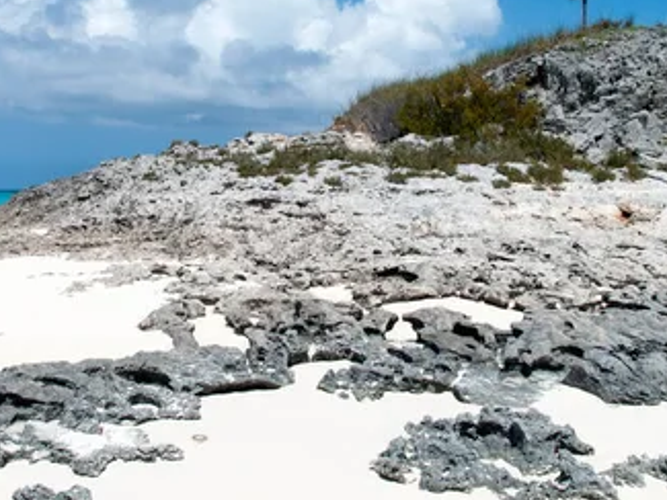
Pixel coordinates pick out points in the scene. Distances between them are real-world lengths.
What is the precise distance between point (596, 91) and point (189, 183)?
2023 centimetres

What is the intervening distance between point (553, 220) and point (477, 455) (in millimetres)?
12823

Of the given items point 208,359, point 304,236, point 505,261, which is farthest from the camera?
point 304,236

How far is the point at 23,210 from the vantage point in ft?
76.3

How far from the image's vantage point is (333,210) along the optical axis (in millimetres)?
17806

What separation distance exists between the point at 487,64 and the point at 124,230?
87.9 ft

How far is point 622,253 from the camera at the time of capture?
48.5ft

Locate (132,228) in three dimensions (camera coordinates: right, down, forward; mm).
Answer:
(-4910, -520, 18530)

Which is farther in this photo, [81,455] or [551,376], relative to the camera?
[551,376]

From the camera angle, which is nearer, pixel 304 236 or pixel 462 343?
pixel 462 343

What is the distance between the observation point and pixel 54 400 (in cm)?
634

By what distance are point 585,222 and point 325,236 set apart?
6.21 meters

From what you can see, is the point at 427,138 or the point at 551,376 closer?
the point at 551,376

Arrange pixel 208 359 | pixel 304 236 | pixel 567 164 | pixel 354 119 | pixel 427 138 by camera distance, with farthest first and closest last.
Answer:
pixel 354 119
pixel 427 138
pixel 567 164
pixel 304 236
pixel 208 359

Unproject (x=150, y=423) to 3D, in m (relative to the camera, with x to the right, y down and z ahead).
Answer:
(-1.50, 1.42, 6.33)

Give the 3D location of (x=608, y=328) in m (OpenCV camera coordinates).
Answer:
(3.12, 0.89, 9.26)

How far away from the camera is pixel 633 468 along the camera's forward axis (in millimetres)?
5691

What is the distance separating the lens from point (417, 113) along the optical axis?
31.4 meters

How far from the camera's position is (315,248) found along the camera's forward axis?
14842 millimetres

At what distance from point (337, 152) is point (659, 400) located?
56.2ft

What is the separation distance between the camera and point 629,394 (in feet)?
24.2

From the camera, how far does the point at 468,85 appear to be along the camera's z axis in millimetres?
30928

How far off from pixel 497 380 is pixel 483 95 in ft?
77.5
